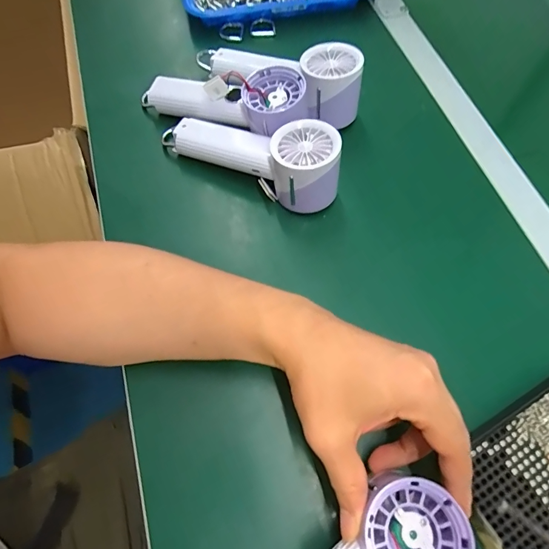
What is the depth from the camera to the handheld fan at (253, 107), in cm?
39.6
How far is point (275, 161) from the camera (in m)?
0.341
